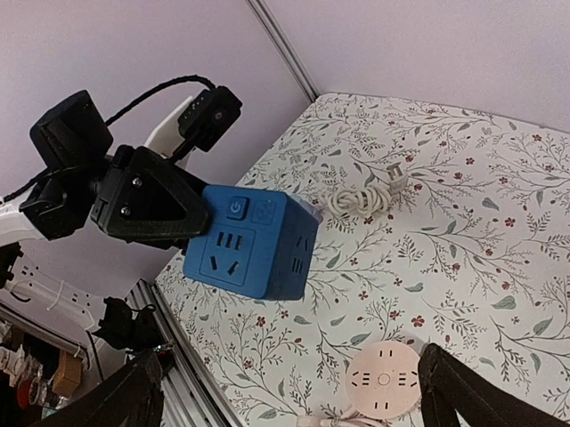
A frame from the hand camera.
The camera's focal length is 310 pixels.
> Toward which side of the picture must the power button be pushed to come into line with the gripper?
Right.
> From the camera's view, is my hand to the right of the blue cube socket? Write 1 for yes and 0 for no.
1
> What's the vertical direction in the image for the gripper to approach the power button?
Up.
